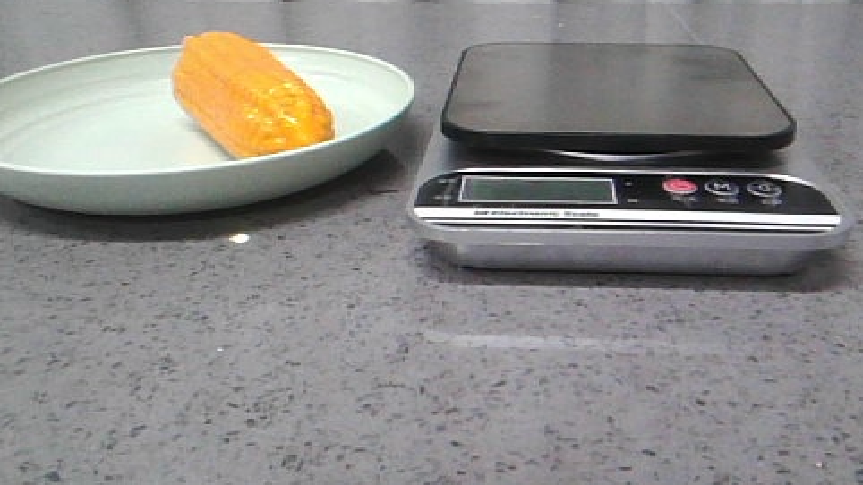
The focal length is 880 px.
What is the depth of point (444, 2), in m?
0.84
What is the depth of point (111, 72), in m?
0.46
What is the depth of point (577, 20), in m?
0.85
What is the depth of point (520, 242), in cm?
27.8
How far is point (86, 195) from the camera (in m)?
0.31
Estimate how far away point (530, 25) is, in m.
0.77
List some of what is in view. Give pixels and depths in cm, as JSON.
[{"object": "orange corn cob", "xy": [247, 99], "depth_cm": 35.1}, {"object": "black silver kitchen scale", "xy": [606, 154], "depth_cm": 32.4}]
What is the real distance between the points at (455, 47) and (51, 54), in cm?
36.4
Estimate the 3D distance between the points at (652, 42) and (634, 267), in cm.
52.4
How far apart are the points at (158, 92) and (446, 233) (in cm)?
26.0
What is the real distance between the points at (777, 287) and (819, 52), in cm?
55.3
